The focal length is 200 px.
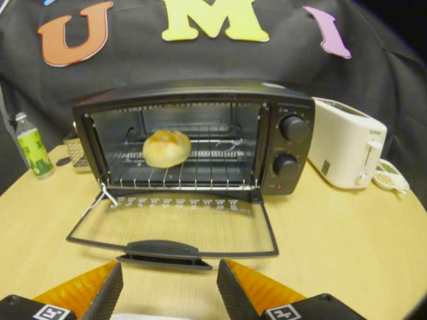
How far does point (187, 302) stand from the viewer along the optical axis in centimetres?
15.7

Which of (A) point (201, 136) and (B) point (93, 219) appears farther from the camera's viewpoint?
(A) point (201, 136)

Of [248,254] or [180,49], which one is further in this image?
[180,49]

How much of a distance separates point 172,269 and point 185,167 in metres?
0.196

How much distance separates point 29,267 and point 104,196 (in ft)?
0.630

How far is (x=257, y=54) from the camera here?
55.9cm

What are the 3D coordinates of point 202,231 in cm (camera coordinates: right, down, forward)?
(-1.3, 10.8, 25.4)

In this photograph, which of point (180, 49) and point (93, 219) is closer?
point (93, 219)

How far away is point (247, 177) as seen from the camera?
31.6 centimetres

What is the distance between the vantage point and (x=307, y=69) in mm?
582

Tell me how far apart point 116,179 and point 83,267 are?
0.174m

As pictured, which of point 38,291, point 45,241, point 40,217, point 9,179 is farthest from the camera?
point 9,179

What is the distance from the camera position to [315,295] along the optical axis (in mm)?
161

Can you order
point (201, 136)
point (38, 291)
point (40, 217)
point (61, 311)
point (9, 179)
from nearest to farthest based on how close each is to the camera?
point (61, 311) < point (38, 291) < point (40, 217) < point (201, 136) < point (9, 179)

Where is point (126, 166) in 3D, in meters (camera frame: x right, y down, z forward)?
(-0.160, 0.011, 0.352)

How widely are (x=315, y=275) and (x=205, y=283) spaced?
141mm

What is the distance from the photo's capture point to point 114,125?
0.326 m

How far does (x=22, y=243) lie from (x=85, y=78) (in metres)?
0.590

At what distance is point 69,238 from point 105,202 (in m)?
0.127

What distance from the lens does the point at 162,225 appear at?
0.261 m

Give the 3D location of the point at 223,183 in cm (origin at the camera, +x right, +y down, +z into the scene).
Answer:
(1.6, 4.0, 30.4)

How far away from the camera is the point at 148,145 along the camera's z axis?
0.279 m

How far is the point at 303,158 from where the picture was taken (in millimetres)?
271
